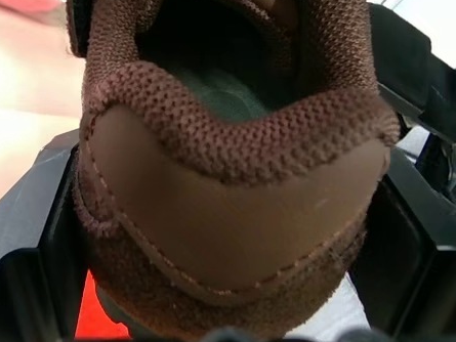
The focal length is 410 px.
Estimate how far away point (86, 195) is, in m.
0.067
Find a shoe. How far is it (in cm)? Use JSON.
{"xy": [240, 131], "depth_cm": 5.6}
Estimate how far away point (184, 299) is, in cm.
6.3
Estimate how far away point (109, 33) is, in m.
0.068
